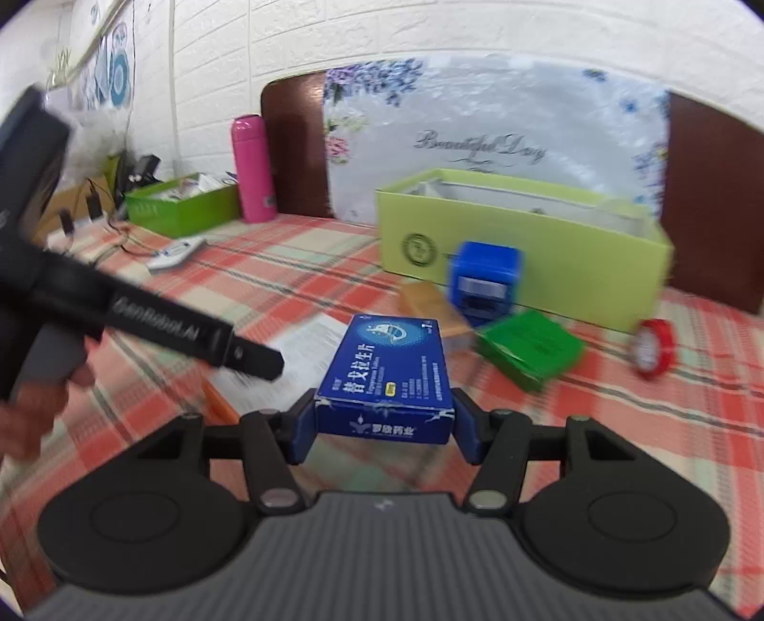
Which has the larger depth value, the green organizer box @ (171, 219) or the red plaid cloth? Tell me briefly. Answer: The green organizer box is more distant.
Tell me if the blue medicine box @ (383, 387) would slide into a 100 millimeters opening without touching the sides. Answer: yes
What is the distance between the camera and the blue medicine box @ (383, 387), in mm? Tell me briefly. Answer: Depth: 125 millimeters.
